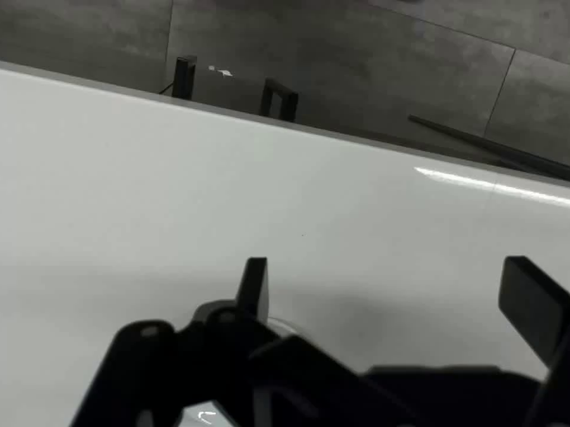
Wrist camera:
Operator: depth from camera for the spot at pixel <334, 338>
Give it in centimeters. No need to be exact.
Robot: 40 centimeters
Operator: Where along the depth axis is the spot at pixel <172, 34>, counting from the camera? Give it in centimeters. No need to be exact.
Robot: 115 centimeters
Operator: How far is the spot at pixel <554, 196> from the spot at pixel <172, 34>? Give it in centimeters. No need to be exact.
Robot: 104 centimeters
Operator: How far off is the spot at pixel <82, 303> from the spot at pixel <10, 377>? Give it in centimeters. No need to be exact.
Robot: 10 centimeters
Operator: Where along the depth axis is the spot at pixel <554, 196>, counting from the camera? Give it in centimeters. No need to be exact.
Robot: 38 centimeters
